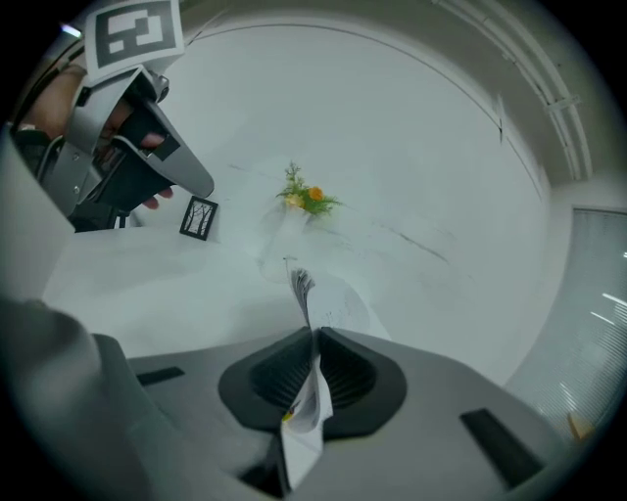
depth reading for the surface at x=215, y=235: 22 inches
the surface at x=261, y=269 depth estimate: 20 inches
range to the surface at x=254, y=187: 20 inches
